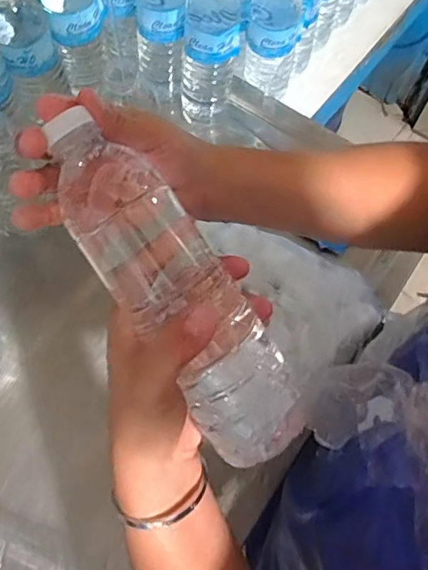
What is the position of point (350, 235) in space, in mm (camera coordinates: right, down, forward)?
(101, -41, 392)

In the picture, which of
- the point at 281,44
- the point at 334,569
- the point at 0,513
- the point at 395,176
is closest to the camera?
the point at 334,569

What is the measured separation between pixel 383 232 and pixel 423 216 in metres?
0.031

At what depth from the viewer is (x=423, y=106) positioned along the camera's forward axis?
162.6 cm

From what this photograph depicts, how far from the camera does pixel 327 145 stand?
0.630m

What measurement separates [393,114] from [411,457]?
1.632 meters

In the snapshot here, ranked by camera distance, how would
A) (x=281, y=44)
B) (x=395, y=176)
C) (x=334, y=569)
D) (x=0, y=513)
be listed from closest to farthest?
1. (x=334, y=569)
2. (x=395, y=176)
3. (x=0, y=513)
4. (x=281, y=44)

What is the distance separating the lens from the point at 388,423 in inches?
12.03

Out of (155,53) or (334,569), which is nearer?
(334,569)

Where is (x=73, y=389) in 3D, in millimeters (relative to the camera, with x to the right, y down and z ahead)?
(-150, 103, 594)

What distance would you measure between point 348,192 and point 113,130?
0.179 meters

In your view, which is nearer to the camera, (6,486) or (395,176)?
(395,176)

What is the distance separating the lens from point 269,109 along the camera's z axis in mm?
651

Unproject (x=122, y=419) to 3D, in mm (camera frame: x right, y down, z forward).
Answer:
(-47, 64, 288)

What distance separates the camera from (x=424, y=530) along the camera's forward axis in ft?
0.899

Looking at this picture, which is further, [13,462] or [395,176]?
[13,462]

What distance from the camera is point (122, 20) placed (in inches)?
22.72

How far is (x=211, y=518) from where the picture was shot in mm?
329

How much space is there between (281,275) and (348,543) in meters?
0.253

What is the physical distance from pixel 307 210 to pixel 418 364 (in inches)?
4.77

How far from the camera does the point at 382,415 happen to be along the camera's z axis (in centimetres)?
30.7

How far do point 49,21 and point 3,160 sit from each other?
0.180 m

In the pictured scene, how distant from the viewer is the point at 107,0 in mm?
544
